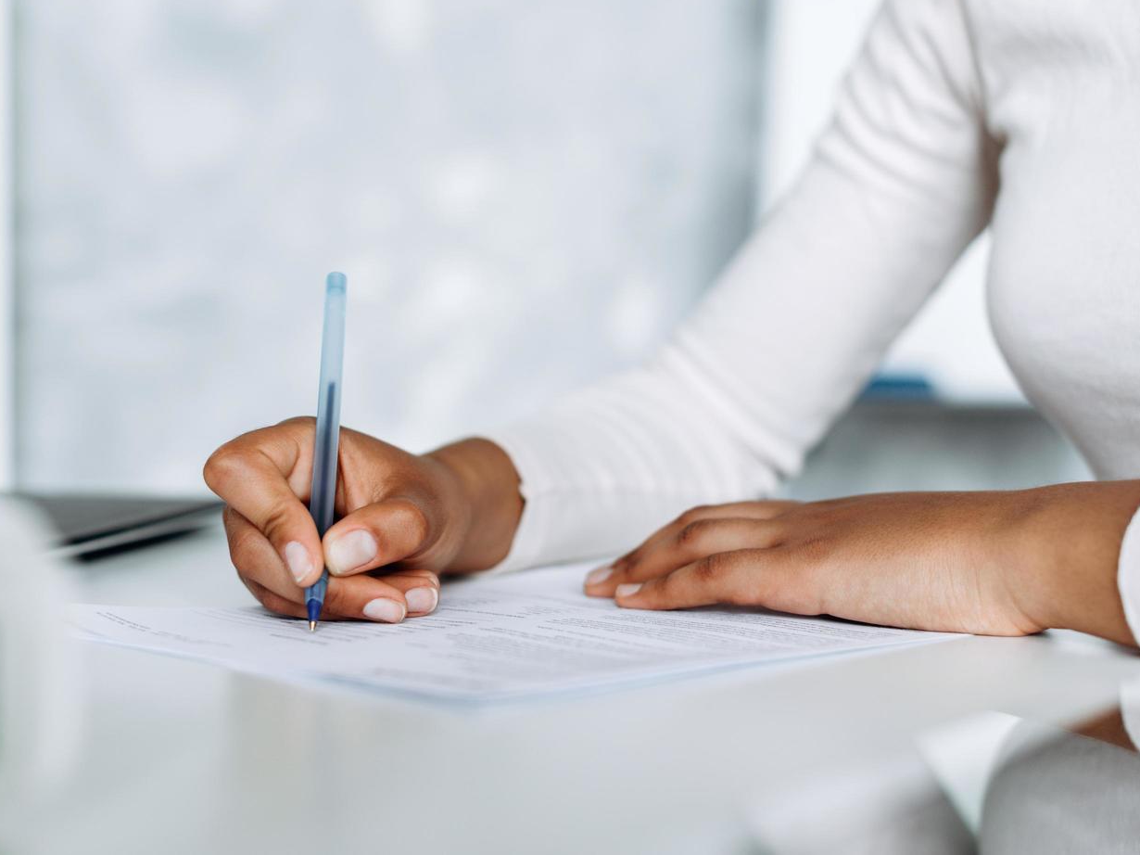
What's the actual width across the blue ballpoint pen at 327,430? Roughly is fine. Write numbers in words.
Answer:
Nine millimetres
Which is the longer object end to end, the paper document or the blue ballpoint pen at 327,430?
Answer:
The paper document
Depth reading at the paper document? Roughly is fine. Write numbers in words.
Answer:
Seven hundred seven millimetres
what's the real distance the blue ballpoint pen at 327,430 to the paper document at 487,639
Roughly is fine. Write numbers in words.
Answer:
One hundred twelve millimetres
